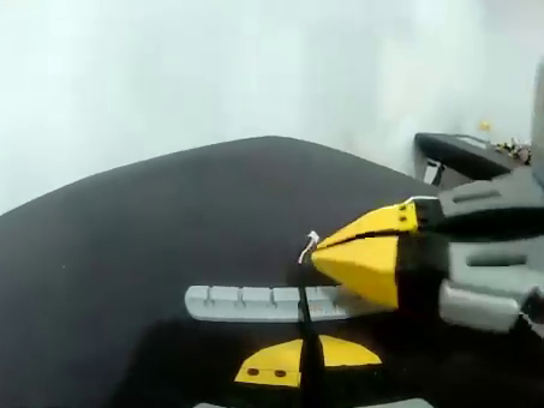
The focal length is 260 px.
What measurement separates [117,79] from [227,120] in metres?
0.222

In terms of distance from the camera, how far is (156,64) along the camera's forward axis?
0.332 metres

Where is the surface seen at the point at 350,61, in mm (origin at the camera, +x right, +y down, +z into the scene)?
(184, -368, 554)

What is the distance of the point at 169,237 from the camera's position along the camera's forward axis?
0.196 metres

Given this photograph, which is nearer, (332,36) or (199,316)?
(199,316)

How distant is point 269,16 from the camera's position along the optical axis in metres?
0.394

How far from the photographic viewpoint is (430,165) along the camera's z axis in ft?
3.349

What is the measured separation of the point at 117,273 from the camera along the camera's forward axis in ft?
0.504

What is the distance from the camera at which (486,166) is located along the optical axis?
74.8cm

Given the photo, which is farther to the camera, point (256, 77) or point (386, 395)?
point (256, 77)

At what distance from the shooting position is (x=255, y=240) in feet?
0.638

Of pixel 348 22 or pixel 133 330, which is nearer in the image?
pixel 133 330

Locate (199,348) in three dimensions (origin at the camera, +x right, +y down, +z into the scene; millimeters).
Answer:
(-38, 70, 108)

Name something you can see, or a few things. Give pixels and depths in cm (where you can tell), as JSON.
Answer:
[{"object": "grey rack", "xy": [256, 303], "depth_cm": 12.7}, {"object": "black tabletop", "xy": [130, 241], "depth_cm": 18.8}, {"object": "thin black wire", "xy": [304, 313]}]

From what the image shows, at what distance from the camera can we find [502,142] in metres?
1.195

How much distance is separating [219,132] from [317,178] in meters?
0.231

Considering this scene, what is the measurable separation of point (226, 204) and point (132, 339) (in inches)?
6.31

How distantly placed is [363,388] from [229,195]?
0.231 metres
